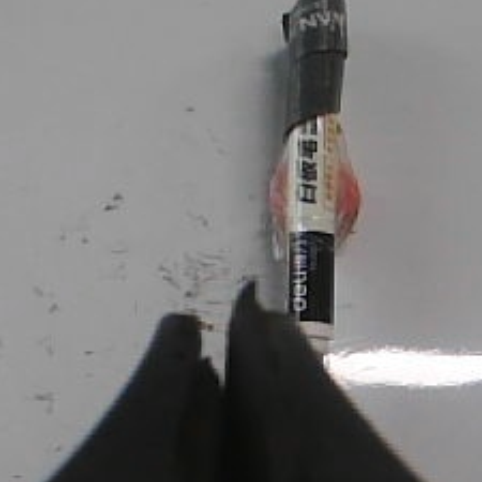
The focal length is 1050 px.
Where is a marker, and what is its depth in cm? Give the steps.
Position in the image: (313, 166)
Endpoints: (277, 165), (352, 170)
Span in the image = √((352 - 277)² + (170 - 165)²) = 75 px
Physical span ≈ 2.5 cm
Depth = focal length × physical span / span in the image = 1050 × 2.5 / 75 = 35.0 cm
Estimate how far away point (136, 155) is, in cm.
36.1
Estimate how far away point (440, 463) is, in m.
0.33
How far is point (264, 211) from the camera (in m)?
0.35
